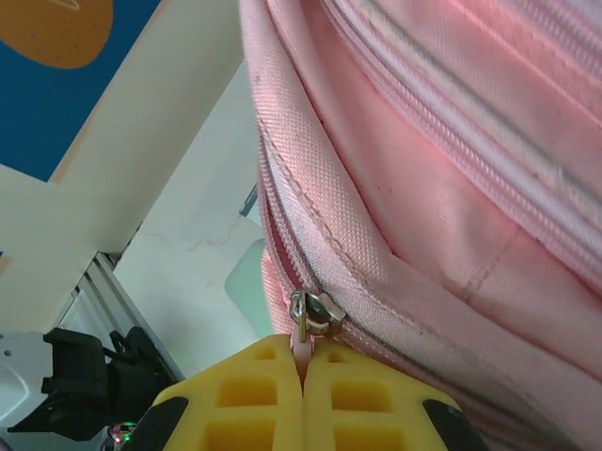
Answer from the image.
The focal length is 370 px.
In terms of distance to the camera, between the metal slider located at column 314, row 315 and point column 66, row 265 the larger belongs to point column 66, row 265.
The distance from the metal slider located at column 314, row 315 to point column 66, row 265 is 671 mm.
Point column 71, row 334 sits 362 mm from the camera.
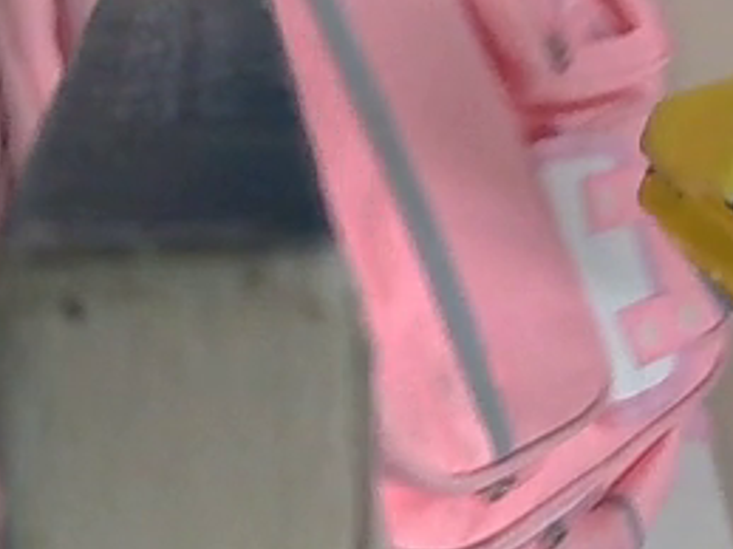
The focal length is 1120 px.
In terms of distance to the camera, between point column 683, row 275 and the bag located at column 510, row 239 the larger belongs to point column 683, row 275.
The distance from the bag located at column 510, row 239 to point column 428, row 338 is 73 mm.
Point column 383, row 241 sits 355 mm from the camera.
